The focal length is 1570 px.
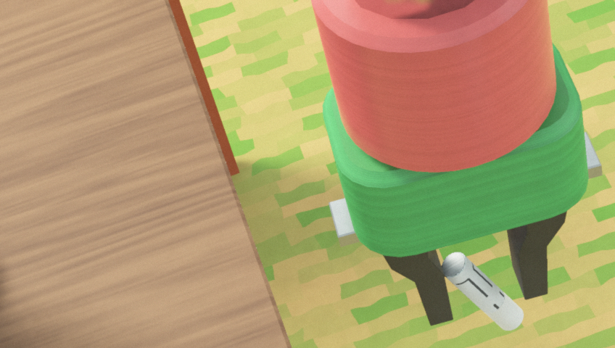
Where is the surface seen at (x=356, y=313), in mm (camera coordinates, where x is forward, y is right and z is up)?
(1686, 52, -150)

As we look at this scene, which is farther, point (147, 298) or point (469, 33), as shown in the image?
point (147, 298)

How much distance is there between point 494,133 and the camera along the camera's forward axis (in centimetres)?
47.6

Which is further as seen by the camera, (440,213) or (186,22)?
(186,22)

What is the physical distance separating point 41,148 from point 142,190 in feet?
0.227

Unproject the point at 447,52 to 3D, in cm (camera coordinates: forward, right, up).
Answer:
(44.8, 4.0, 3.5)

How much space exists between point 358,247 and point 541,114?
1250 millimetres

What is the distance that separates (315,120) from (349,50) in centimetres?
138.2

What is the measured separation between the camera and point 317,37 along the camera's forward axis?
75.32 inches

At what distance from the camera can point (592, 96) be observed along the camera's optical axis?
5.893 feet

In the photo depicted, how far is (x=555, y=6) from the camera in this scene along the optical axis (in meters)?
1.879

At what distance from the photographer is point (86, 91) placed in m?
0.897

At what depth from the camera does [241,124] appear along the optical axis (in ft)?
6.090

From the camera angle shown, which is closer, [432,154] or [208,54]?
[432,154]

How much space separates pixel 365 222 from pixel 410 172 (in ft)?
0.091

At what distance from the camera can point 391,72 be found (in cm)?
45.6

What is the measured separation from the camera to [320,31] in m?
0.473
